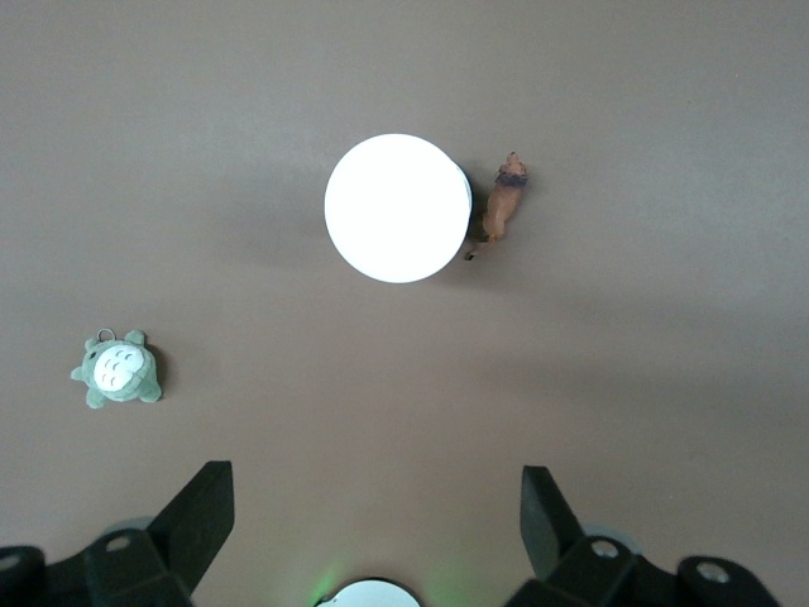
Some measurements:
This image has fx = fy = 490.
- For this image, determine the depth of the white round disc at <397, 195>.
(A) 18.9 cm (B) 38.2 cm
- B
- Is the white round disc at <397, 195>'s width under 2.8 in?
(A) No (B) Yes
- A
